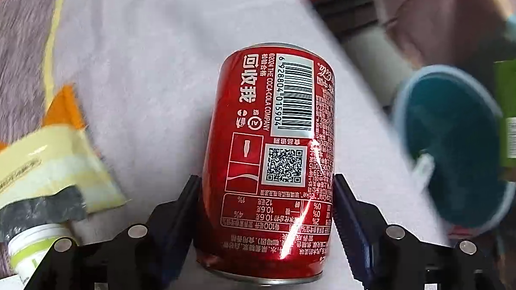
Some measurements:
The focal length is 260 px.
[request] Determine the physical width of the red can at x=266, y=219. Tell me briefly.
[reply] To fit around the red can at x=266, y=219, the fingers should spread 1.9 in.
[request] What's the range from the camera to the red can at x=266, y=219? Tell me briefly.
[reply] From where the picture was taken, the red can at x=266, y=219 is about 3.2 in away.
